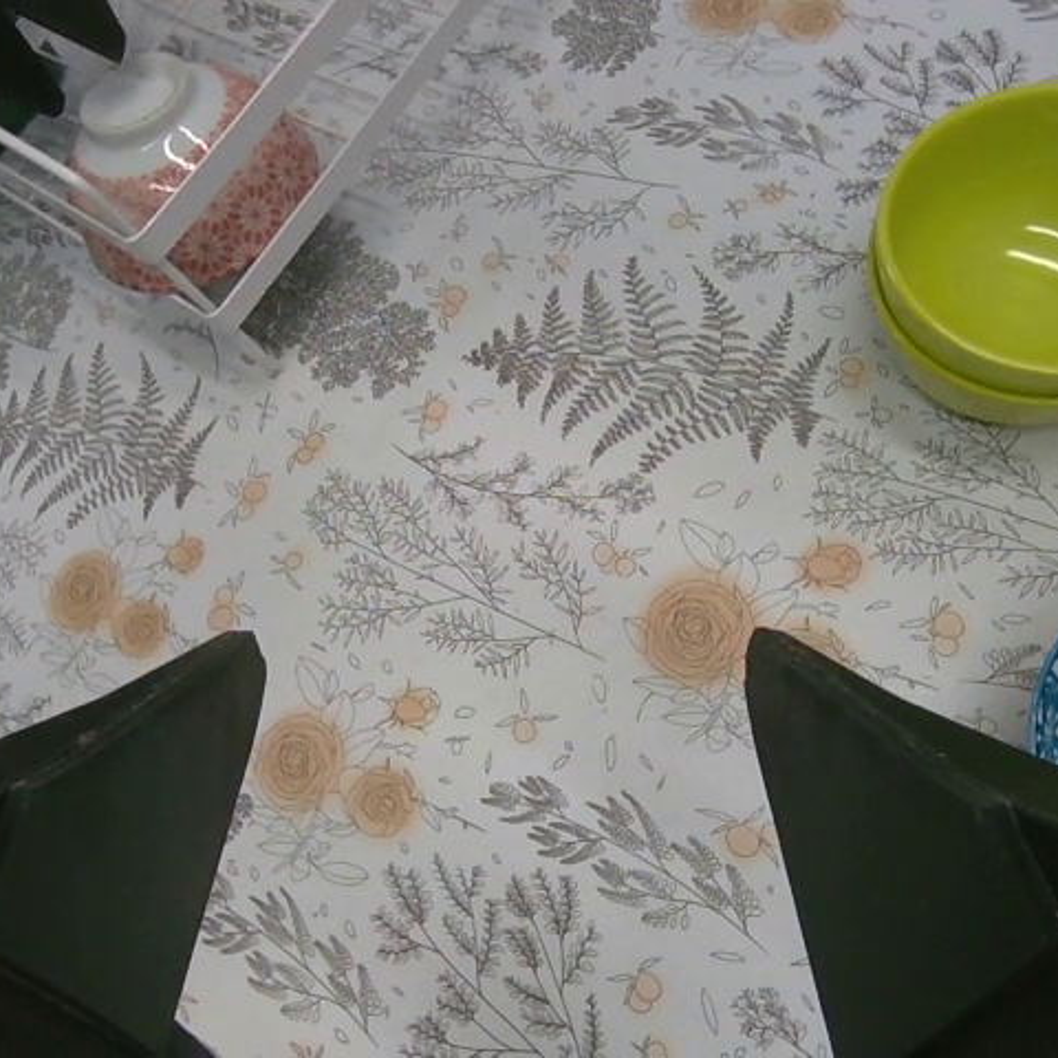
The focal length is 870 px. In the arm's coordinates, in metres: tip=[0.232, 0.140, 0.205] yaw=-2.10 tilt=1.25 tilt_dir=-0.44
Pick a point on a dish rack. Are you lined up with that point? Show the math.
Dish rack: pixel (364, 60)
Where the gripper would land if lowered vertically: (645, 768)
Error right in the image ~ -0.132 m
Error up in the image ~ 0.385 m
Image right, in the arm's axes = (cos(yaw), sin(yaw)) = (cos(-2.10), sin(-2.10)) = (-0.505, -0.863)
Image up, in the arm's axes = (-sin(yaw), cos(yaw)) = (0.863, -0.505)
Move = error right * image right + error up * image up = -0.132 * (-0.505, -0.863) + 0.385 * (0.863, -0.505) = (0.399, -0.081) m
Target = tip + move = (0.232, 0.140) + (0.399, -0.081) = (0.631, 0.059) m
Distance to move = sqrt(0.399**2 + (-0.081)**2) = 0.407 m
Lined up (within 0.02 m)? 0.407 >= 0.02, so no
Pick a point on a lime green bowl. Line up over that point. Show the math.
Lime green bowl: pixel (1045, 219)
Where the gripper would land if lowered vertically: (645, 768)
Error right in the image ~ 0.159 m
Error up in the image ~ 0.181 m
Image right, in the arm's axes = (cos(yaw), sin(yaw)) = (cos(-2.10), sin(-2.10)) = (-0.505, -0.863)
Image up, in the arm's axes = (-sin(yaw), cos(yaw)) = (0.863, -0.505)
Move = error right * image right + error up * image up = 0.159 * (-0.505, -0.863) + 0.181 * (0.863, -0.505) = (0.076, -0.229) m
Target = tip + move = (0.232, 0.140) + (0.076, -0.229) = (0.308, -0.089) m
Distance to move = sqrt(0.076**2 + (-0.229)**2) = 0.241 m
Lined up already (within 0.02 m)? 0.241 >= 0.02, so no
